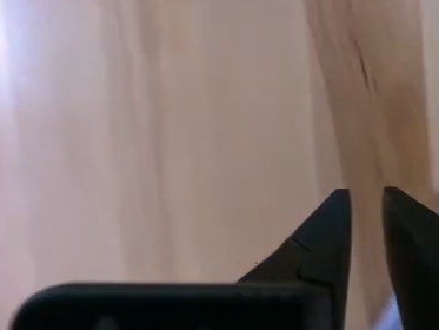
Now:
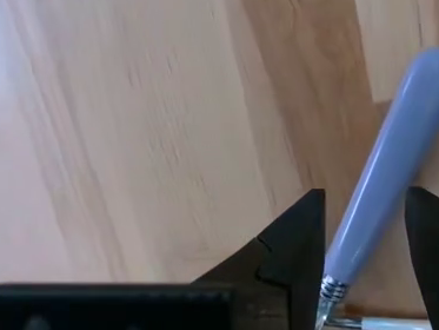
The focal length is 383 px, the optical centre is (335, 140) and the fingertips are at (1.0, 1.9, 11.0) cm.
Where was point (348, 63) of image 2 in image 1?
[414, 155]
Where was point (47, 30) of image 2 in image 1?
[151, 88]
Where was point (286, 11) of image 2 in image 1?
[364, 100]
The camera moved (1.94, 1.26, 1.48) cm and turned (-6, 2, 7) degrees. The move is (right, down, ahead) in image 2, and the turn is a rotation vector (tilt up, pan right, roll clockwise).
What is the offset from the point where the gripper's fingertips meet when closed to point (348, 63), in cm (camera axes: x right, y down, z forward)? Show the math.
Same point in image 1: (414, 155)
Lens distortion: small
Without the rotation = (414, 155) rotated by (6, -2, -7) degrees = (399, 106)
Shift in x = 399 − 348 = 51 px
Pixels from centre = 399 − 335 = 64 px
Depth = (focal length × move right − pixels from centre × move ahead) ÷ shift = (383 × 1.94 − 64 × 1.48) ÷ 51 = (743.02 − 94.72) ÷ 51 = 648.3 ÷ 51 = 12.7 cm
Right of the camera = (x − centre x) × depth ÷ focal length = (348 − 335) × 12.7 ÷ 383 = 0.4 cm
Down from the camera = (y − centre y) × depth ÷ focal length = (63 − 140) × 12.7 ÷ 383 = -2.6 cm
Offset = (right, down, depth) − fingertips = (0.4, -2.6, 12.7) − (1.0, 1.9, 11.0) = (-0.6, -4.5, 1.7) cm
Is that point where the fingertips would close? no
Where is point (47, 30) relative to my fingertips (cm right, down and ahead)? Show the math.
Same point in image 1: (151, 88)
Lens distortion: small
Without the rotation = (151, 88) rotated by (6, -2, -7) degrees = (123, 70)
Shift in x = 123 − 47 = 76 px
Pixels from centre = 123 − 335 = -212 px
Depth = (focal length × move right − pixels from centre × move ahead) ÷ shift = (383 × 1.94 − (-212) × 1.48) ÷ 76 = (743.02 − (-313.76)) ÷ 76 = 1056.78 ÷ 76 = 13.9 cm
Right of the camera ≈ -10.6 cm
Down from the camera ≈ -4.1 cm
Offset = (right, down, depth) − fingertips = (-10.6, -4.1, 13.9) − (1.0, 1.9, 11.0) = (-11.6, -6.0, 2.9) cm
Is that point where the fingertips would close? no
